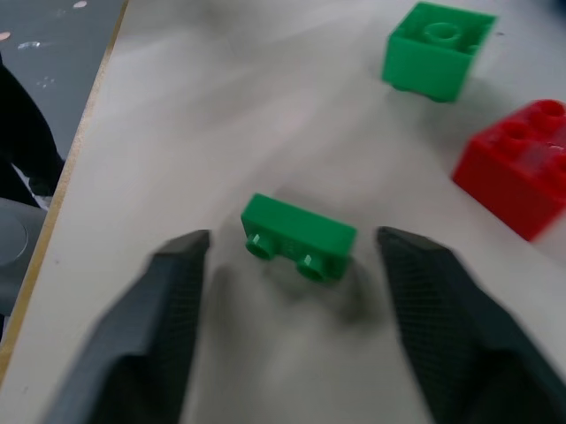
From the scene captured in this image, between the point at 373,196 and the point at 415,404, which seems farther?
the point at 373,196

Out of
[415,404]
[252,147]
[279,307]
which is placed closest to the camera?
[415,404]

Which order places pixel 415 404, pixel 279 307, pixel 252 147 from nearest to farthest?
pixel 415 404, pixel 279 307, pixel 252 147

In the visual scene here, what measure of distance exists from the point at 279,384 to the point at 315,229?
4.1cm

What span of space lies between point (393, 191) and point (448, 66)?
0.053 metres

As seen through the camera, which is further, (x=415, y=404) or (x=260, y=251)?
(x=260, y=251)

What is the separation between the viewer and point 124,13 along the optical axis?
0.215m

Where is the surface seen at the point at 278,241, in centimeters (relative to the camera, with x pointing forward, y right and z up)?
(9.8, 0.0, -0.8)

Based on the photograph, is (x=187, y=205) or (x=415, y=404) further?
(x=187, y=205)

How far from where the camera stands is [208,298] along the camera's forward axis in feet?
0.338

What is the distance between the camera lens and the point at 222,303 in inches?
4.00

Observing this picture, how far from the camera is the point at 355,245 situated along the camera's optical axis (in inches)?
4.26

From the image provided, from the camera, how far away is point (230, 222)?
116mm

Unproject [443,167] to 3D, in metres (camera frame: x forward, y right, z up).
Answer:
(0.124, 0.059, 0.016)

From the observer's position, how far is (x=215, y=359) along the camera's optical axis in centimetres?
9.2

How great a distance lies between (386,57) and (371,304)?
98mm

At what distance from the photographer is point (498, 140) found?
0.332 feet

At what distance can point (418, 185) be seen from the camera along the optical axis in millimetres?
120

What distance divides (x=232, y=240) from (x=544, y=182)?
3.56 inches

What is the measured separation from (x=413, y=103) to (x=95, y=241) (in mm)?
132

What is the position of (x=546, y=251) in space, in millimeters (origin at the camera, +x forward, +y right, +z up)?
(105, 81, -12)

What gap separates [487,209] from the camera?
11.3cm
